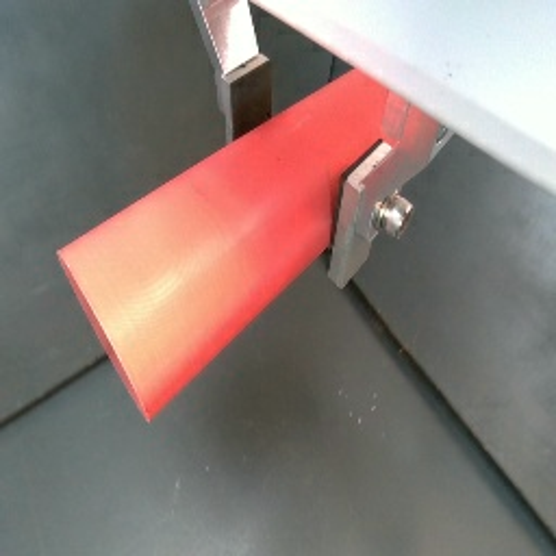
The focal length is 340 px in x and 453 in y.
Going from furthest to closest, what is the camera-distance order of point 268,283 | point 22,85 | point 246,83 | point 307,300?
1. point 307,300
2. point 22,85
3. point 246,83
4. point 268,283

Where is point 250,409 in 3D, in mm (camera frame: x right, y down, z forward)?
(-15, 69, 242)

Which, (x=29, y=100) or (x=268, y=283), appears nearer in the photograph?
(x=268, y=283)

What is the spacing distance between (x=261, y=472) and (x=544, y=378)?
0.183 m

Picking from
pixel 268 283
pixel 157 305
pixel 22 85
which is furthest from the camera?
pixel 22 85

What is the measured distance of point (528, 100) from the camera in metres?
0.052

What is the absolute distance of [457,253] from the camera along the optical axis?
0.797ft

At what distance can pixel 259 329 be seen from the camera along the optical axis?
272 mm

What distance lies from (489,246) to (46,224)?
301 millimetres

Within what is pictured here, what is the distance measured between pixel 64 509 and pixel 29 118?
186mm

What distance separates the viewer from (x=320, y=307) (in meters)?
0.284

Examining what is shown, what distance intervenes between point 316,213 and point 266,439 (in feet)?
0.465

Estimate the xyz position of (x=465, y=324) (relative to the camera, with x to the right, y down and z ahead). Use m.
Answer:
(0.135, 0.023, 0.235)

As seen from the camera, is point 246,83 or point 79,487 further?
point 79,487

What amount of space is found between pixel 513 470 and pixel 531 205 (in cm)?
12.9

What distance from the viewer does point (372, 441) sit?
0.233 meters

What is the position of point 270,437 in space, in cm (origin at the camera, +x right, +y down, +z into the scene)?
(-0.1, 8.1, 23.3)

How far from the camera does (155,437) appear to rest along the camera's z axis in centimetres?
23.0

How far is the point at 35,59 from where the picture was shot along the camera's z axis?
0.701 ft

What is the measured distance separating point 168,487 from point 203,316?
0.146m

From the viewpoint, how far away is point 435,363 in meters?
0.243

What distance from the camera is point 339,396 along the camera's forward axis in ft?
0.814

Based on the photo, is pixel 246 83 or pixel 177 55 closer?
pixel 246 83
